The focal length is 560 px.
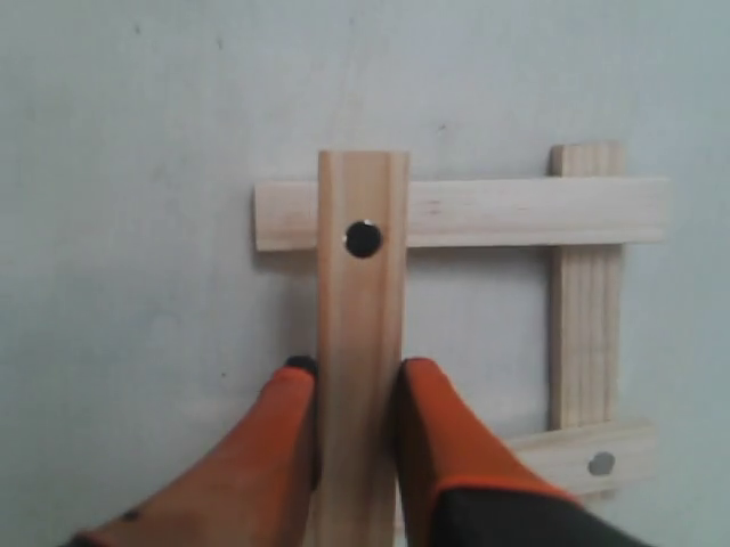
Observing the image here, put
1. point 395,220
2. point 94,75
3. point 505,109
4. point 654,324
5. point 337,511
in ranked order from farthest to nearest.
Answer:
point 654,324, point 505,109, point 94,75, point 395,220, point 337,511

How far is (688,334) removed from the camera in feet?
0.585

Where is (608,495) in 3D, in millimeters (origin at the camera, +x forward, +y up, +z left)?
(182, -79, -79)

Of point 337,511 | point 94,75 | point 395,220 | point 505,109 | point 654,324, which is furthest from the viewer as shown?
point 654,324

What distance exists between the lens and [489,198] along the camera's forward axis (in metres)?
0.148

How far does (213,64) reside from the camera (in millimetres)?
136

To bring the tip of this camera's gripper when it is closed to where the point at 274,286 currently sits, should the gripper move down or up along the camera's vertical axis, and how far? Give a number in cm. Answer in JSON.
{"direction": "up", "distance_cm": 2.2}

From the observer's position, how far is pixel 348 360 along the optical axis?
10.4 centimetres

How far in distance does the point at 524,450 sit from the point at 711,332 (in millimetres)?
73

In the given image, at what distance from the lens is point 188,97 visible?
0.447 ft

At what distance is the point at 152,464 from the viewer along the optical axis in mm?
149

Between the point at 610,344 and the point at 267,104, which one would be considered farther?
the point at 610,344

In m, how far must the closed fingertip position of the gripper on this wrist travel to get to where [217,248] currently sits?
0.054

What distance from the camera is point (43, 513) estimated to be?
145mm

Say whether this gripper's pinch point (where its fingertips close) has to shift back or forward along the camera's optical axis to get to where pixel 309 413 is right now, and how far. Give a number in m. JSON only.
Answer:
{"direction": "back", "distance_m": 0.028}

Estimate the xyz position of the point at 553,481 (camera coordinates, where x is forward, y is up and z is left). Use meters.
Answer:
(0.162, -0.066, -0.055)

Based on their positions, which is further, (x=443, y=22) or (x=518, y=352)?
(x=518, y=352)

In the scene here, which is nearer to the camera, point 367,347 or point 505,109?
point 367,347

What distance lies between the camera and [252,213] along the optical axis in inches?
5.66

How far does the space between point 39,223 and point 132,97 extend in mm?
37

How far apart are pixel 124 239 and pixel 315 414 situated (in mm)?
75

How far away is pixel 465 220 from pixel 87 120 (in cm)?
9.5

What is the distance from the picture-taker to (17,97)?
0.422 ft

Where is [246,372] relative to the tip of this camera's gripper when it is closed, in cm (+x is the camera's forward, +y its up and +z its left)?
(3.0, -0.1, 3.1)

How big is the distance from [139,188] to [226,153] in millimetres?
22

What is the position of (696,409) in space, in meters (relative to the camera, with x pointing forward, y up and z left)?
(0.184, -0.052, -0.108)

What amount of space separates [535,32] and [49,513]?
179mm
